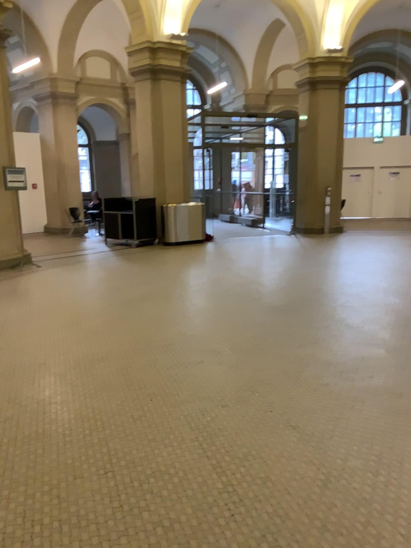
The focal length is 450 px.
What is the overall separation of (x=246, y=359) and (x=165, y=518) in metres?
1.93

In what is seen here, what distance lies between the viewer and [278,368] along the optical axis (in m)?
3.67

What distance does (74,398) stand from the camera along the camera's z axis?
10.5 ft

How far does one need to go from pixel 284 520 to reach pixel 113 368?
2.04 m

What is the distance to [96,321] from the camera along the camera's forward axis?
4.94 meters

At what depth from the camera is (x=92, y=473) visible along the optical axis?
7.79 feet

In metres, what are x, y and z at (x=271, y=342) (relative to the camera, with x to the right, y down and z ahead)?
(0.62, 0.66, 4.25)

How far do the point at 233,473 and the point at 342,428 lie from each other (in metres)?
0.80

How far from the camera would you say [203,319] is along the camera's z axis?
497 centimetres

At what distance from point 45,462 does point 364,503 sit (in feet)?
5.44

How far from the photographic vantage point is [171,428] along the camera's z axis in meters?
2.80

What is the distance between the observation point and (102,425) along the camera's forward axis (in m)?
2.82

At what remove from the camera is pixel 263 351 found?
405cm

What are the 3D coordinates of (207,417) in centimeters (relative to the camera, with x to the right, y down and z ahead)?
(1, 93, 292)

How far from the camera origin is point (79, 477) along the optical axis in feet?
7.68

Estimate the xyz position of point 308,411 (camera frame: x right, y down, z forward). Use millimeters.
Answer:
(668, 909, 2971)

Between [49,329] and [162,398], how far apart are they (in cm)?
200
